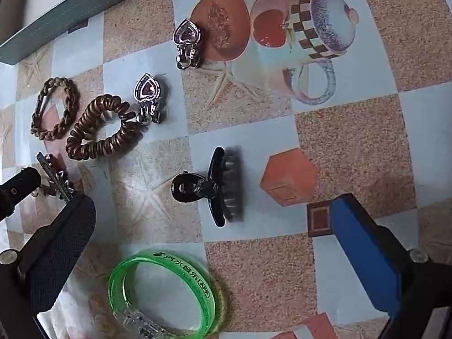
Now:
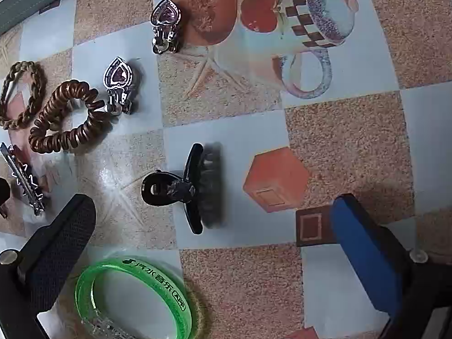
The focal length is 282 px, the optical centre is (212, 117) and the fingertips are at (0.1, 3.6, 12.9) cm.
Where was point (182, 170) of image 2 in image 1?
[206, 171]
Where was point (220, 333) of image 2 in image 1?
[241, 319]
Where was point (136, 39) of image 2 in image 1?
[162, 56]
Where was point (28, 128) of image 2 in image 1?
[64, 138]
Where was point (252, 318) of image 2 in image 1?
[270, 304]
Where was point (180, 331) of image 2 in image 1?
[205, 318]
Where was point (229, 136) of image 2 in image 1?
[246, 140]
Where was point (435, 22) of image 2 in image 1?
[431, 27]
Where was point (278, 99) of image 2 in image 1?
[289, 106]
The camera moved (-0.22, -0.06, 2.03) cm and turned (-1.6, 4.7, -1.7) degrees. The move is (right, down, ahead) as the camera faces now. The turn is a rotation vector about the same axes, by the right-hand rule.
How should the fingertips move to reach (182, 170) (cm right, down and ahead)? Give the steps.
In image 1: (206, 171)
Lens distortion: small
Corrected for the turn = (206, 171) rotated by (1.6, -4.7, 1.7) degrees = (181, 163)
Disparity in y = 163 - 170 = -7 px, too small to triangulate
Depth ≈ 14.4 cm
Right of the camera = (x - centre x) · depth / focal length = (182 - 212) · 14.4 / 282 = -1.5 cm
Down from the camera = (y - centre y) · depth / focal length = (170 - 117) · 14.4 / 282 = 2.7 cm
Offset = (right, down, depth) - fingertips = (-1.5, 2.7, 14.4) - (0.1, 3.6, 12.9) = (-1.6, -0.9, 1.5) cm
Between the fingers? no
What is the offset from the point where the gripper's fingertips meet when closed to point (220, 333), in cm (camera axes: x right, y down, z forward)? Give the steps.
In image 1: (241, 319)
Lens distortion: too large to triangulate
Depth ≈ 12.6 cm
Right of the camera ≈ 0.5 cm
Down from the camera ≈ 12.3 cm
Offset = (right, down, depth) - fingertips = (0.5, 12.3, 12.6) - (0.1, 3.6, 12.9) = (0.4, 8.7, -0.3) cm
Between the fingers? no
